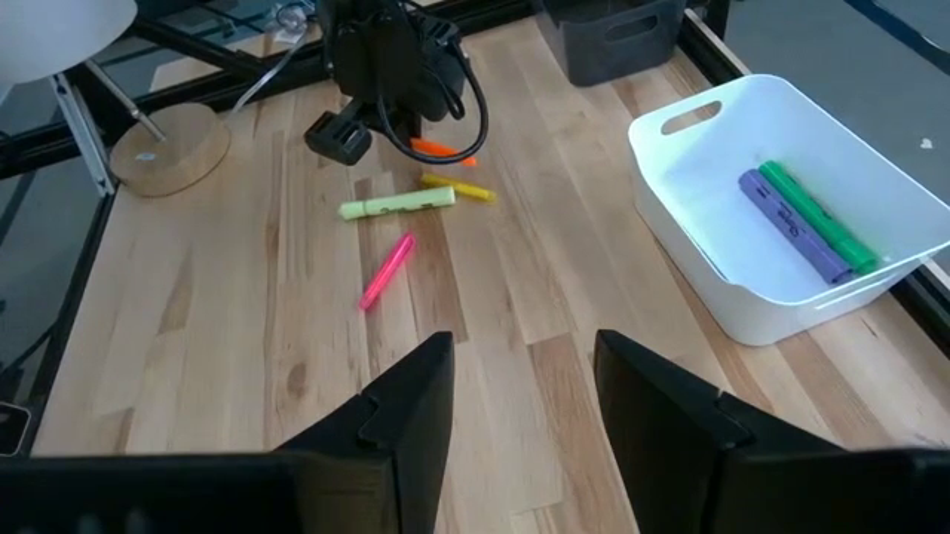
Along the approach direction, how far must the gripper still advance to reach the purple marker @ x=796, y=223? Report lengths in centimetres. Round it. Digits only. 27
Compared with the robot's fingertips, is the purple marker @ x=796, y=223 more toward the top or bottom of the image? top
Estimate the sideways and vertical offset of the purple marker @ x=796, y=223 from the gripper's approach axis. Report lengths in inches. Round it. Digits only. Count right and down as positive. 9, 2
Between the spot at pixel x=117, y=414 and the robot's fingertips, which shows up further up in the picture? the robot's fingertips
